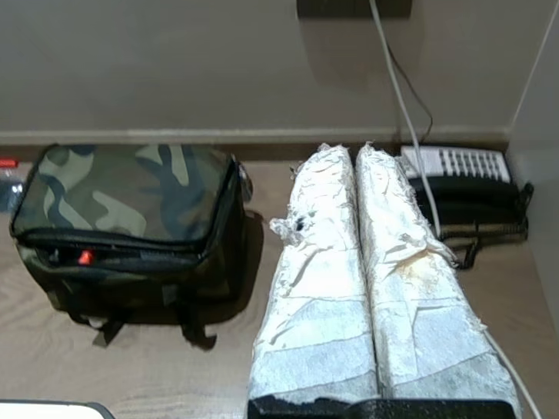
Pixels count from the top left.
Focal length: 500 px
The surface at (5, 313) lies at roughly 84.6 centimeters from the camera.
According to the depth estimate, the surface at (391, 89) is 86.8 centimeters from the camera.
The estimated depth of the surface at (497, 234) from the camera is 84.7 centimeters.
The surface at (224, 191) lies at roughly 76.1 centimeters from the camera.
